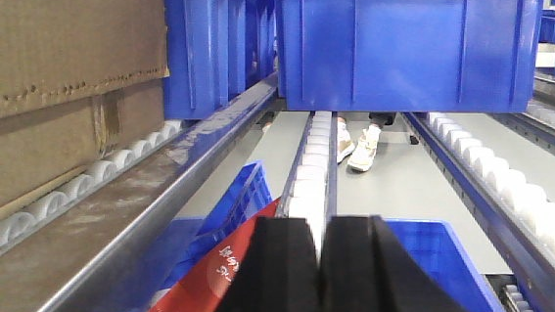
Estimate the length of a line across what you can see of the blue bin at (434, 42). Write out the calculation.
Physical size ≈ 32.7 cm
Edges: (278, 42), (536, 43)
Size in the image = √((536 - 278)² + (43 - 42)²) = 258 px
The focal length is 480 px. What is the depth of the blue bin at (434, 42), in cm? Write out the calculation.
Distance from the camera = focal length · physical size / size in the image = 480 · 32.7 / 258 = 60.8 cm
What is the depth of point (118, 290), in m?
0.223
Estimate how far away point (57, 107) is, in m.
0.326
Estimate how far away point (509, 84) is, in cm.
61.7
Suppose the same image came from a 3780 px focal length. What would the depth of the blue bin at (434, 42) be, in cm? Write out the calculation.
Distance from the camera = focal length · physical size / size in the image = 3780 · 32.7 / 258 = 479.1 cm
